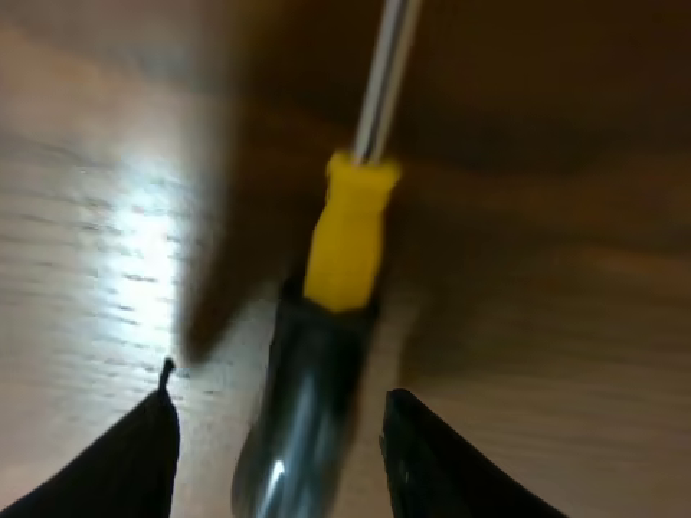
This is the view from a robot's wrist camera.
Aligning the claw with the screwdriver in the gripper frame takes one centimetre to the right and four centimetres up.
